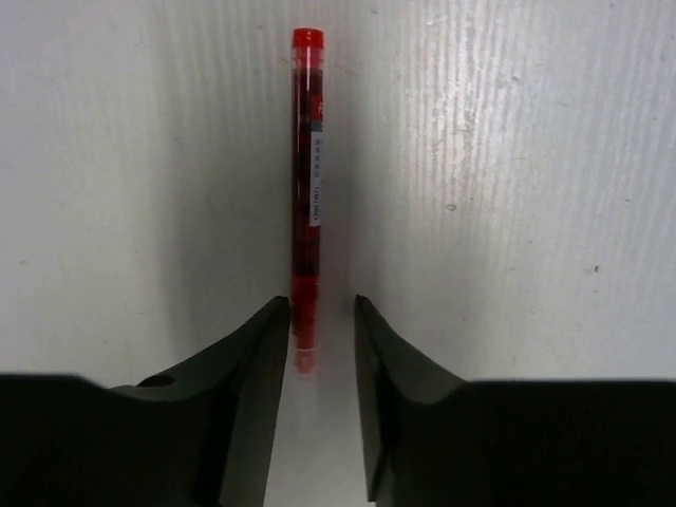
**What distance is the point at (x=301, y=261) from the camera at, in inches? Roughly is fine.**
6 inches

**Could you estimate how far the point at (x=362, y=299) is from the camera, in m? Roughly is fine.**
0.14 meters

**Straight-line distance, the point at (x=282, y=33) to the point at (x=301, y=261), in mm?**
72 millimeters

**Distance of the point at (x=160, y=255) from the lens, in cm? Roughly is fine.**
15 centimeters

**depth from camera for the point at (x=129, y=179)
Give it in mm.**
143 millimeters

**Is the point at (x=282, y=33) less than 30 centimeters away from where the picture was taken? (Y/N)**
Y

